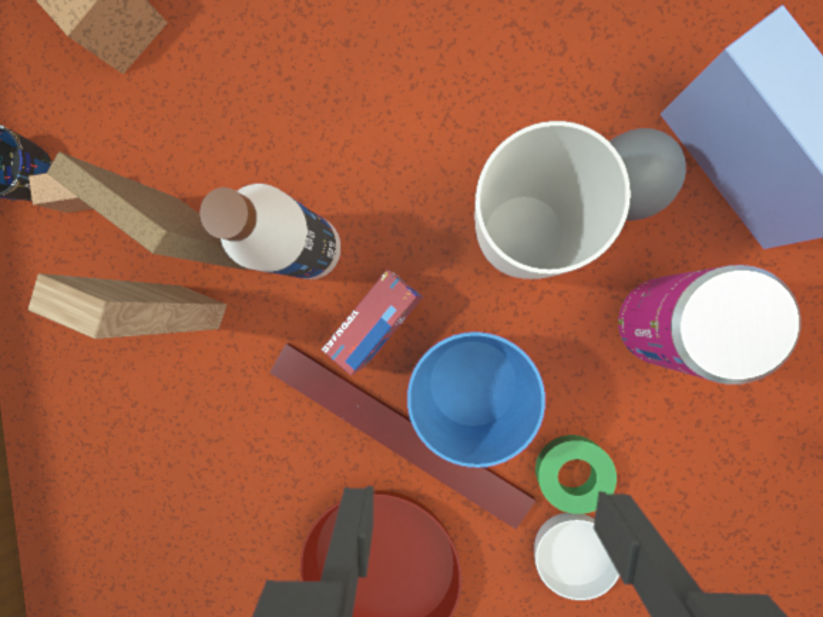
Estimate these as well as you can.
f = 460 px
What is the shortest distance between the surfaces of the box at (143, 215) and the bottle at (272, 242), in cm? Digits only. 2.4
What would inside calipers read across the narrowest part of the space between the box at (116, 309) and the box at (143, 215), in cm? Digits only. 3.7
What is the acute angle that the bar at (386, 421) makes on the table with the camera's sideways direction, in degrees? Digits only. 31
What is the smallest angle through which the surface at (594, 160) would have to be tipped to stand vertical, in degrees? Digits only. 0
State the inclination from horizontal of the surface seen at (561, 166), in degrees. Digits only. 87
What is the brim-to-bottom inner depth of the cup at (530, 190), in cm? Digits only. 13.2
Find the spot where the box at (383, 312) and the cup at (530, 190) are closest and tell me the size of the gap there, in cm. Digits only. 6.0
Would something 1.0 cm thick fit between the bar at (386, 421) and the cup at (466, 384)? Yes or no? Yes.
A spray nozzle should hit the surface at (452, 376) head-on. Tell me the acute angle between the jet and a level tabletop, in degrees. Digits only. 90
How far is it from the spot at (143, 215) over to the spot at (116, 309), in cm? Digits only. 6.5
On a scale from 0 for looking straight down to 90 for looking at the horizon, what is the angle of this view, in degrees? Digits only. 6
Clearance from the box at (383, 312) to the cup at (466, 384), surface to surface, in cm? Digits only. 3.6
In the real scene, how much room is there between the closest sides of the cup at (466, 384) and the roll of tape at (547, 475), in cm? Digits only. 4.0
